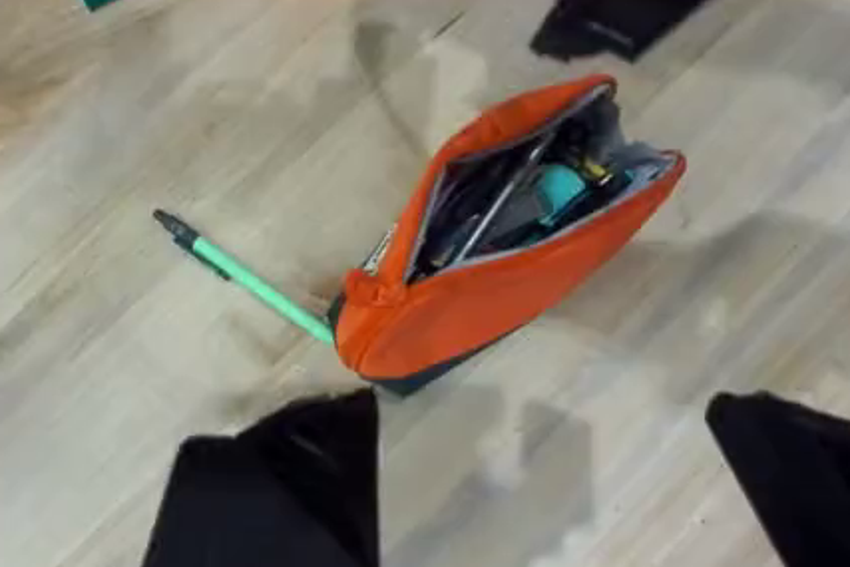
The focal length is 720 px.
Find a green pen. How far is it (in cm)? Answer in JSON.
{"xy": [190, 239], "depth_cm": 46.8}
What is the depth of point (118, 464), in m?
0.46
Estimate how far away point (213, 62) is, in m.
0.49
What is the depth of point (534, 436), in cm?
46.7
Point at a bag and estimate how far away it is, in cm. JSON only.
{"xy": [538, 191], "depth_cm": 44.7}
